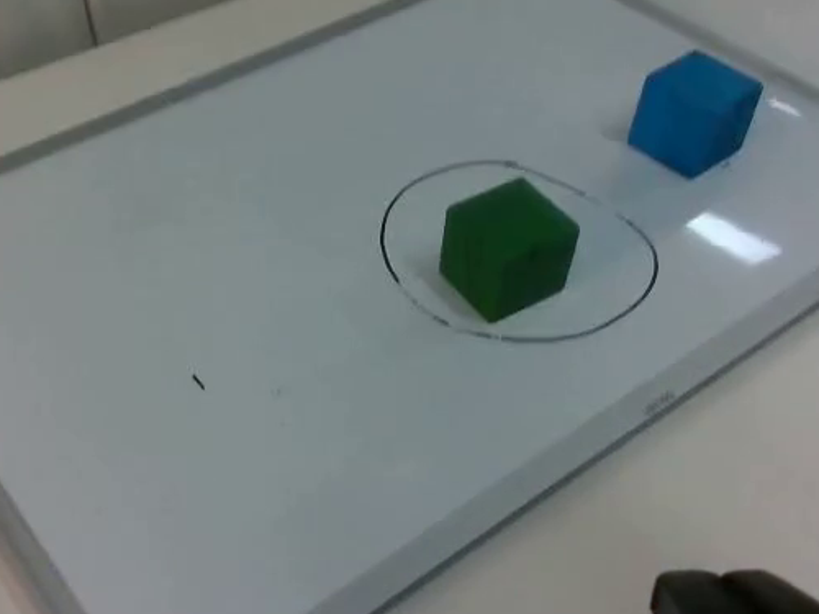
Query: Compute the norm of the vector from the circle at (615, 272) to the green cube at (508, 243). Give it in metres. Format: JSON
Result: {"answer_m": 0.09}
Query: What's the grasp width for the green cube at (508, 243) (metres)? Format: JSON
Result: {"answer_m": 0.07}
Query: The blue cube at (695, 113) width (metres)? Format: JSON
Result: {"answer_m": 0.07}
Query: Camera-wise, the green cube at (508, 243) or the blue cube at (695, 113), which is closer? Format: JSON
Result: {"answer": "green cube"}
